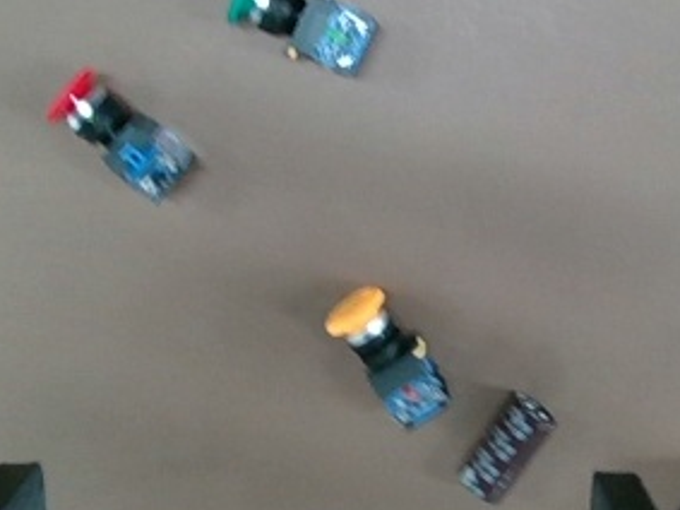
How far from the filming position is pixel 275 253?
0.563 metres

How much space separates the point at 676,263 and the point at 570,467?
0.470 ft

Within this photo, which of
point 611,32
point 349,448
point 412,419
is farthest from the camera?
point 349,448

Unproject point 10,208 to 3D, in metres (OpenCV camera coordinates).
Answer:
(-0.196, -0.029, 0.566)

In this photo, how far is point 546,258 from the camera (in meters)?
0.552

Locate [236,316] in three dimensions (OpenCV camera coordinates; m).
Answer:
(-0.062, 0.036, 0.574)

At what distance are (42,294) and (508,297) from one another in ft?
0.925

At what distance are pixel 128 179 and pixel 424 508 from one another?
0.274 meters

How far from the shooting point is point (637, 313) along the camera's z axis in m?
0.557

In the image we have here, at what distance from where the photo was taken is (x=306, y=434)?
1.938ft

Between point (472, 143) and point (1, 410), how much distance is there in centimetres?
33.5

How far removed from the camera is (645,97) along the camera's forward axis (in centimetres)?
52.3

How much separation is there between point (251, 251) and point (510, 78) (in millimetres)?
184

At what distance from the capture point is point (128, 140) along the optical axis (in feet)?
1.686

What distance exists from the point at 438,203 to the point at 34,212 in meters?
0.241

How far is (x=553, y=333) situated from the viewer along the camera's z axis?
1.849ft

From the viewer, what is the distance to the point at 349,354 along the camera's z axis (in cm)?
57.6

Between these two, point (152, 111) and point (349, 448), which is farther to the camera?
point (349, 448)

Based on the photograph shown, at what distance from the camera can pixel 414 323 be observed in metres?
0.568

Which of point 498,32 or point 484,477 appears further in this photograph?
point 484,477

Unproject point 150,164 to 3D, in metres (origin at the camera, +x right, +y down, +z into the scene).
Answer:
(-0.105, -0.051, 0.519)

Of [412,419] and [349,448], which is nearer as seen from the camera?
[412,419]

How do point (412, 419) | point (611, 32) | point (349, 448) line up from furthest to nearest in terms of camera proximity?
point (349, 448) → point (412, 419) → point (611, 32)
